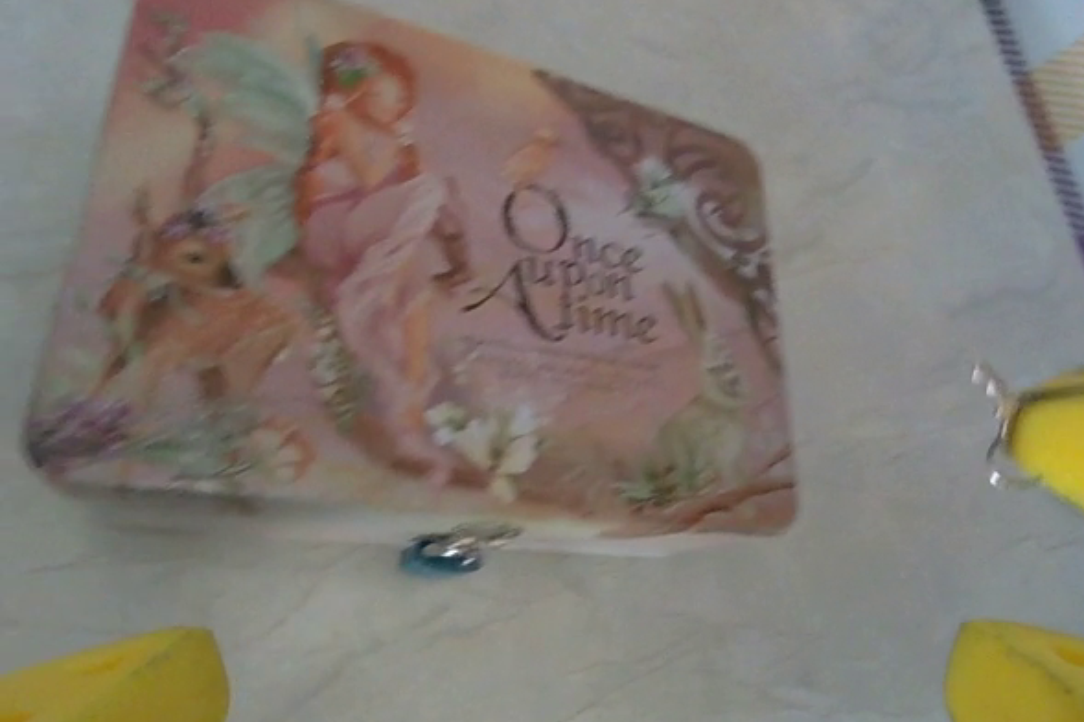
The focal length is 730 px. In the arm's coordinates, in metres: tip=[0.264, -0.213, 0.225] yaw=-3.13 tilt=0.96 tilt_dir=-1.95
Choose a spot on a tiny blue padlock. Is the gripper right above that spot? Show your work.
Tiny blue padlock: pixel (442, 555)
Where the gripper would land: (315, 685)
Error right in the image ≈ 0.029 m
Error up in the image ≈ 0.042 m
Image right, in the arm's axes = (cos(yaw), sin(yaw)) = (cos(-3.13), sin(-3.13)) = (-1.000, -0.012)
Image up, in the arm's axes = (-sin(yaw), cos(yaw)) = (0.012, -1.000)
Move = error right * image right + error up * image up = 0.029 * (-1.000, -0.012) + 0.042 * (0.012, -1.000) = (-0.028, -0.042) m
Target = tip + move = (0.264, -0.213) + (-0.028, -0.042) = (0.236, -0.255) m
Distance to move = sqrt((-0.028)^2 + (-0.042)^2) = 0.050 m
Lined up (within 0.02 m)? 0.050 >= 0.02, so no
